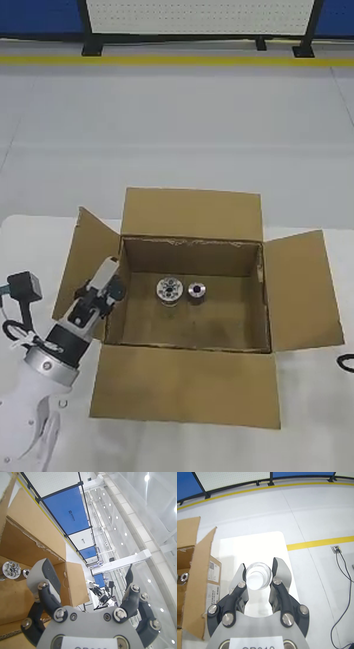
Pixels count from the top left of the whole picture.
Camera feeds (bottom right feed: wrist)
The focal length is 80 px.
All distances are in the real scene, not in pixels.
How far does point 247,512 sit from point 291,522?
826 mm

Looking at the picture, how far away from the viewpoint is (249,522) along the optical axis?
137.8cm

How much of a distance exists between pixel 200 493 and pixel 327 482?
3130mm

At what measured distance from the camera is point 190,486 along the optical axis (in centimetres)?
145.6

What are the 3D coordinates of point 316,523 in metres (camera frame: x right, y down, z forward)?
(0.826, -0.596, 1.322)

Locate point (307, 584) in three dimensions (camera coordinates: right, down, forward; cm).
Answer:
(45.1, 27.1, 89.4)

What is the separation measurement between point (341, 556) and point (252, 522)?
1384 mm

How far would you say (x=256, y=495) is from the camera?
67.28 inches

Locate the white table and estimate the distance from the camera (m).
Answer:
(257, 542), 0.435 m

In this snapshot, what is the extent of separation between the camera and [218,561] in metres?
0.368

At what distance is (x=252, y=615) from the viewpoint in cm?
31.2

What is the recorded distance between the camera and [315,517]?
4.559 ft

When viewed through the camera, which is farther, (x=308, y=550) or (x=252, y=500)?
(x=252, y=500)

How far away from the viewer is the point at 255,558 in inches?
15.78

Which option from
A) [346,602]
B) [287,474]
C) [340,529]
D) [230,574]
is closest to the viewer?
[230,574]

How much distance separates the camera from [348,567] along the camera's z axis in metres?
0.971

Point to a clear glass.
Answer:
(257, 579)

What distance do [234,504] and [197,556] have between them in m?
1.810

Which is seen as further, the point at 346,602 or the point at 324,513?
the point at 324,513
